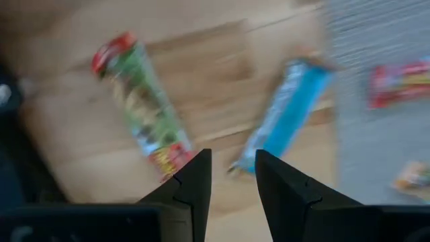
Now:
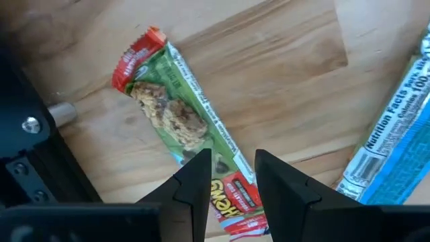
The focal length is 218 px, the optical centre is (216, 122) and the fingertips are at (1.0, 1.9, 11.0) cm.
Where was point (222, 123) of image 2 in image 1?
[171, 107]
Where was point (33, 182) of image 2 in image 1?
out of view
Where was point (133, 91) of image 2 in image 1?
[105, 76]
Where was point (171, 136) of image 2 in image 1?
[133, 113]
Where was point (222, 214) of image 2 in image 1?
[164, 174]
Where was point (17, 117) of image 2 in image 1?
out of view
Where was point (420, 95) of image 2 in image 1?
[289, 98]
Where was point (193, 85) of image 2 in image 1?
[153, 77]
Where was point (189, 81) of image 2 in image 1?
[150, 75]
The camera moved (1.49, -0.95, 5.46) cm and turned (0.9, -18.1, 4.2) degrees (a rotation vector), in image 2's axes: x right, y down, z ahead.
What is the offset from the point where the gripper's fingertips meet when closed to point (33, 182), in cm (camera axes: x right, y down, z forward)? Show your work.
Match in image 1: out of view, so can't triangulate
Depth by eye ≈ 14.3 cm
Right of the camera = (x − centre x) × depth / focal length = (33 − 216) × 14.3 / 218 = -12.0 cm
Down from the camera = (y − centre y) × depth / focal length = (182 − 122) × 14.3 / 218 = 3.9 cm
From the fingertips = (right, down, depth) − fingertips = (-12.0, 3.9, 14.3) − (1.0, 1.9, 11.0) = (-13.0, 2.0, 3.3) cm
If I closed now, would that point be between the fingertips? no
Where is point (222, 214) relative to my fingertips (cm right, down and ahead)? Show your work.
Match in image 1: (164, 174)
Lens distortion: small
With the camera's turn undone = (164, 174) rotated by (-0.9, 18.1, -4.2) degrees = (238, 178)
Disparity in y = 178 − 214 = -36 px
Pixels from centre = 178 − 122 = 56 px
Depth = (focal length × move down − pixels from centre × move ahead) / disparity = (218 × (-0.95) − 56 × 5.46) / (-36) = (-207.1 − 305.76) / (-36) = -512.86 / (-36) = 14.2 cm
Right of the camera = (x − centre x) × depth / focal length = (222 − 216) × 14.2 / 218 = 0.4 cm
Down from the camera = (y − centre y) × depth / focal length = (214 − 122) × 14.2 / 218 = 6.0 cm
From the fingertips = (right, down, depth) − fingertips = (0.4, 6.0, 14.2) − (1.0, 1.9, 11.0) = (-0.6, 4.1, 3.2) cm
If I closed now, would that point be between the fingertips? no
